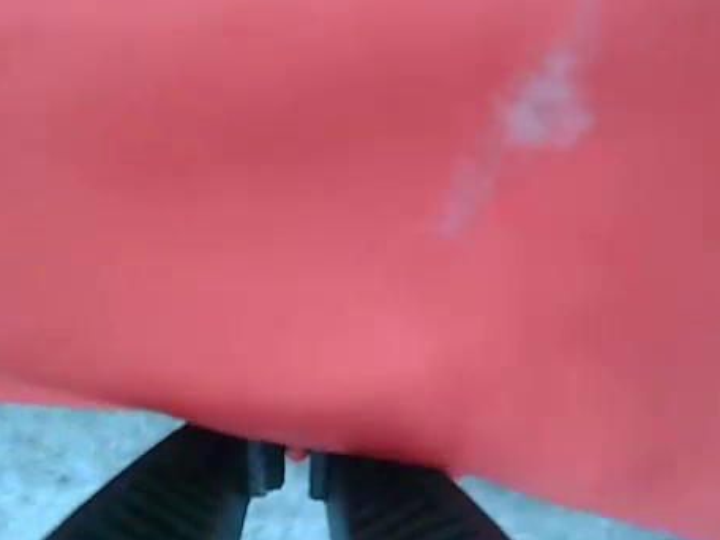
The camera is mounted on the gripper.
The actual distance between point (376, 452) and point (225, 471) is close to 0.026 m.
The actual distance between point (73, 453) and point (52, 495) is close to 0.014 m.
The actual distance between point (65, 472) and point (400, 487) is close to 0.067 m.
